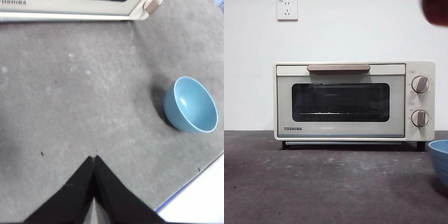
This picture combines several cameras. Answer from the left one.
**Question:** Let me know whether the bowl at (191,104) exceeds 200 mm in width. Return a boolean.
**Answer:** False

